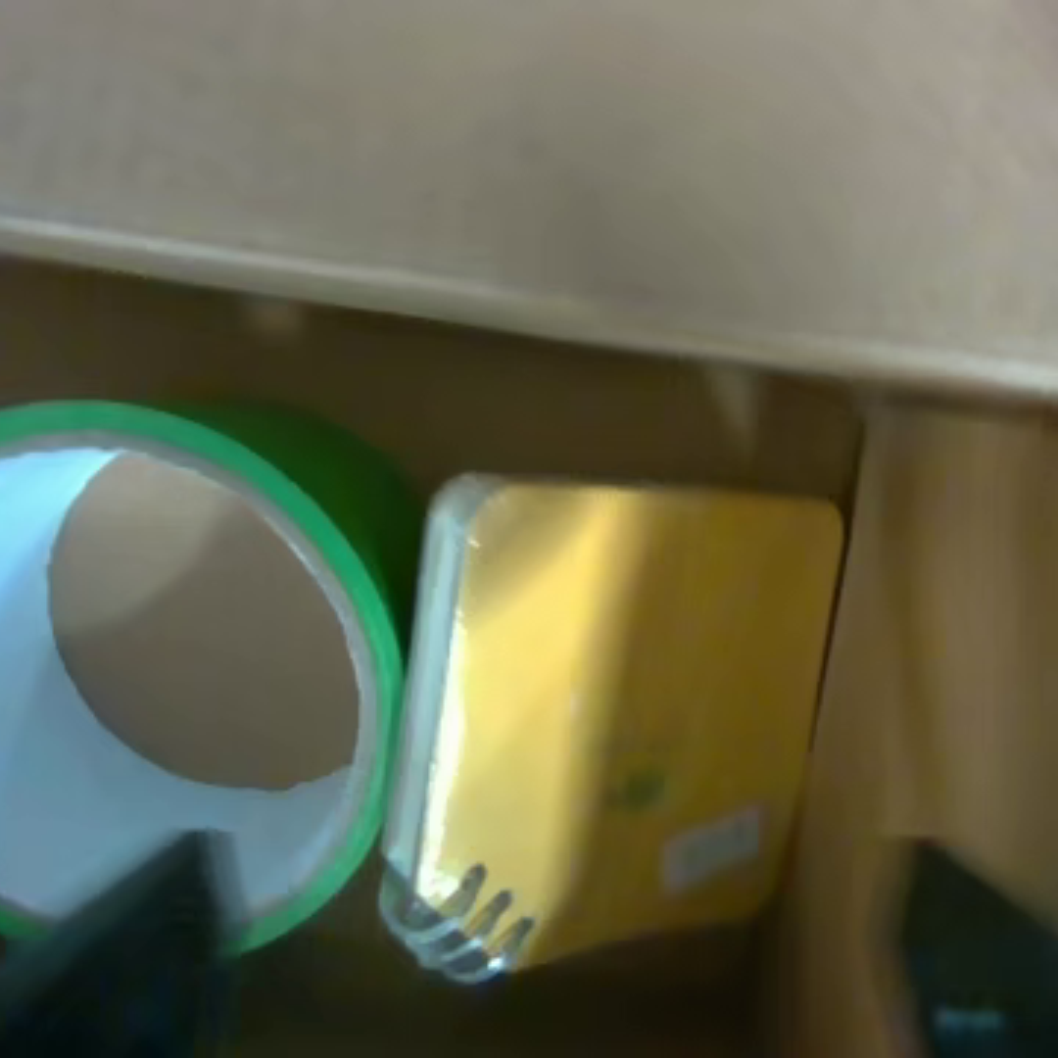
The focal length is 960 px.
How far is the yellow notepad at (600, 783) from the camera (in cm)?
16.0
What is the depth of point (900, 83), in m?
0.08
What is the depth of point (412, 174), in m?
0.08
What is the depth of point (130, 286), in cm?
18.3
